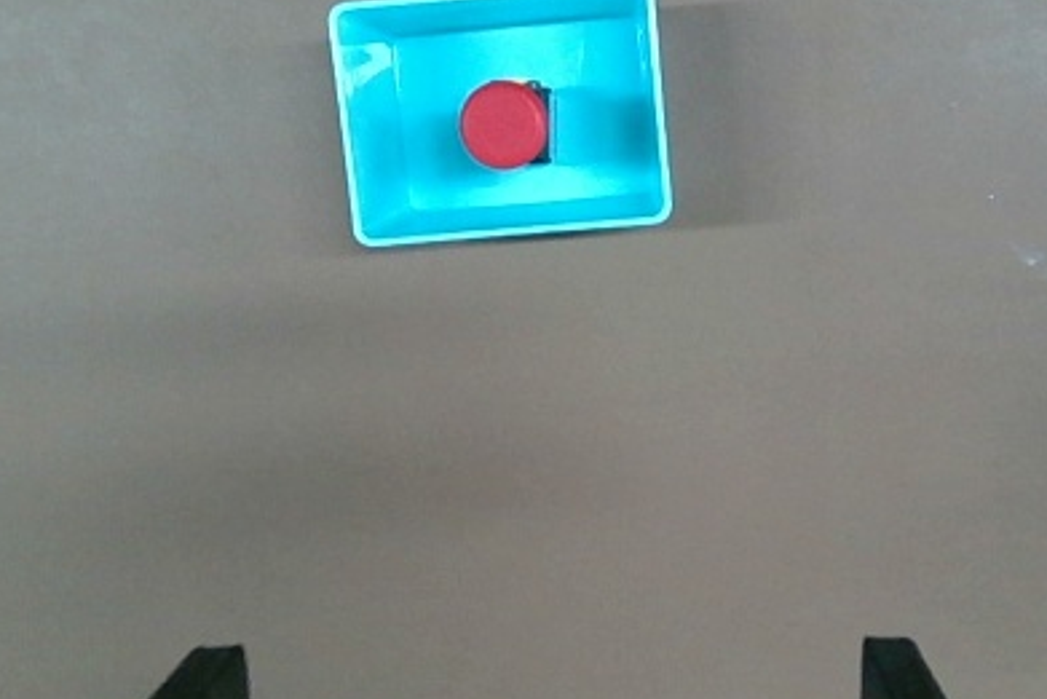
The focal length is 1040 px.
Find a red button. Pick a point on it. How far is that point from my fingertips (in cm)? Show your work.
Where the fingertips would meet: at (561, 666), depth ≈ 16.4 cm
Red button: at (502, 127), depth ≈ 45.0 cm
Forward = object depth − fingertip depth = 45.0 − 16.4 = 28.6 cm
Right of the fingertips ≈ -4.4 cm
Down from the fingertips ≈ -12.6 cm
Total distance = √(forward² + right² + down²) = √(28.6² + (-4.4)² + (-12.6)²) = 31.6 cm
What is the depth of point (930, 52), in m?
0.52
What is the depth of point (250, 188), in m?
0.54
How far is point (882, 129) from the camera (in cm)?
52.1
